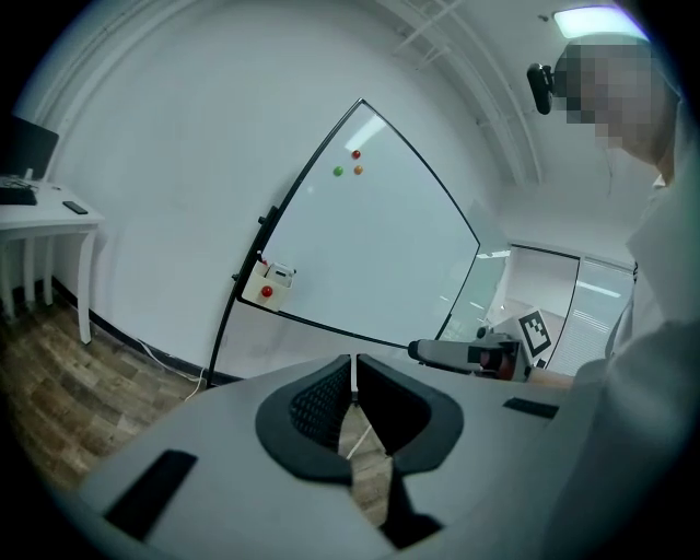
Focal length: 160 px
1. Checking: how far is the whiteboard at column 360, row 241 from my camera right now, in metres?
It's about 0.63 m away.
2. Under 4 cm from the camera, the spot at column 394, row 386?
No.
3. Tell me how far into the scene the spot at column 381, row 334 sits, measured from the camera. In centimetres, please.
80 cm.
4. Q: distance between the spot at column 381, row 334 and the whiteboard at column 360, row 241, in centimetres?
approx 48 cm
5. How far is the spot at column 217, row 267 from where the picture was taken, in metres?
0.72 m.
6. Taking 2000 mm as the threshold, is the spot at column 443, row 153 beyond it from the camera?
No.
